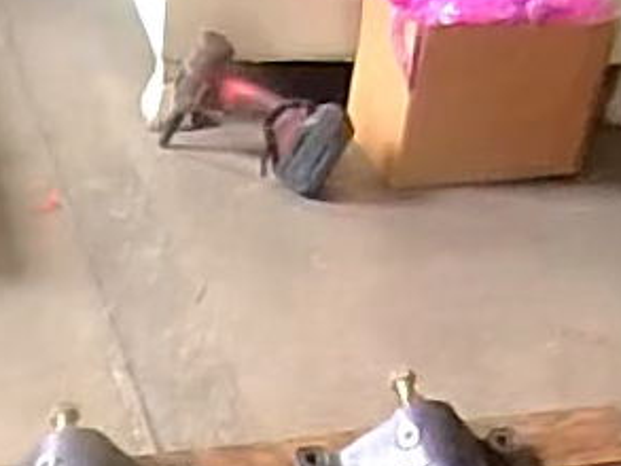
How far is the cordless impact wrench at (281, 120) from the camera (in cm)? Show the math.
Edges: (173, 79), (336, 167)
Actual span parallel to the image plane: about 27.1 cm
Span in the image = sqrt((336 - 173)^2 + (167 - 79)^2) = 185 px
Focal length: about 1230 px
Depth = focal length * actual span / span in the image = 1230 * 27.1 / 185 = 180.2 cm
